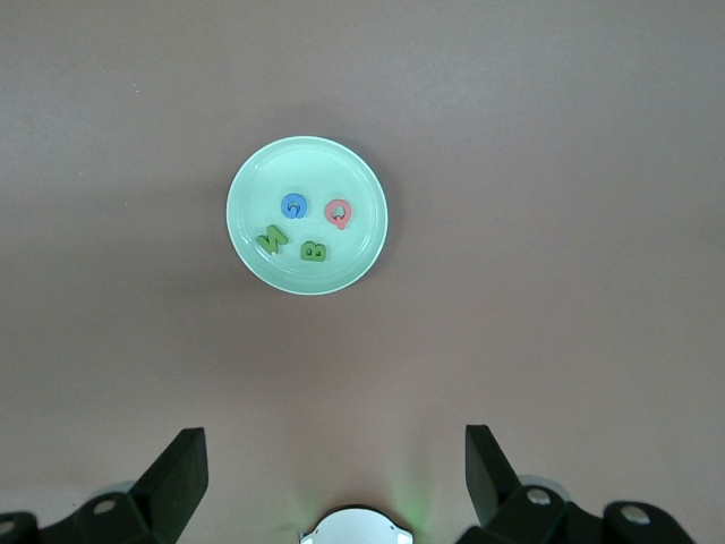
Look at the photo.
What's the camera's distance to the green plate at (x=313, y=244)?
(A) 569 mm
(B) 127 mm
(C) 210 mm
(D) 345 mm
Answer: (A)
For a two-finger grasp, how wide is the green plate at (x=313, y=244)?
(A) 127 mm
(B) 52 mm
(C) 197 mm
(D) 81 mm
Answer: (C)
